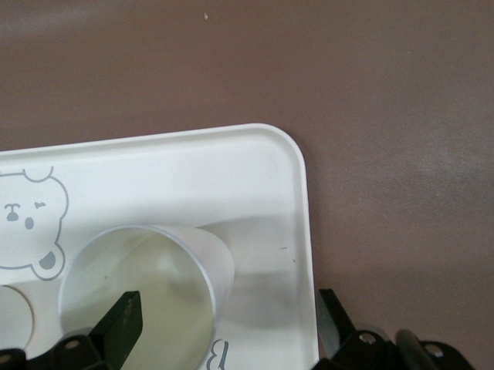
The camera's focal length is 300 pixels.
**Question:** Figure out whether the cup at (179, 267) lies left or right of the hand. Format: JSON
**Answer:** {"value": "left"}

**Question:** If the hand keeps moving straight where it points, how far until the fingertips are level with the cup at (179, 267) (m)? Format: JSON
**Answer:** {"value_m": 0.048}

